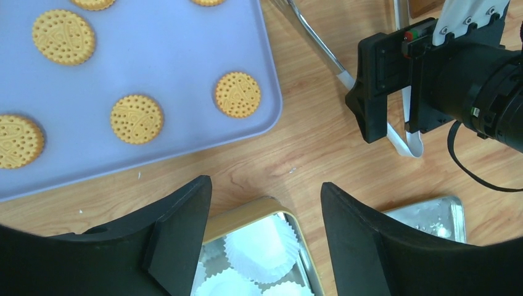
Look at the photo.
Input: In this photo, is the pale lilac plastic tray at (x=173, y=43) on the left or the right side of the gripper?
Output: left
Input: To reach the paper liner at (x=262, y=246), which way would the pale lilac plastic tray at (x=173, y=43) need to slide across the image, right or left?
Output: right
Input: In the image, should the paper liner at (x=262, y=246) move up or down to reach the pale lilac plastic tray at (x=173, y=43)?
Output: up
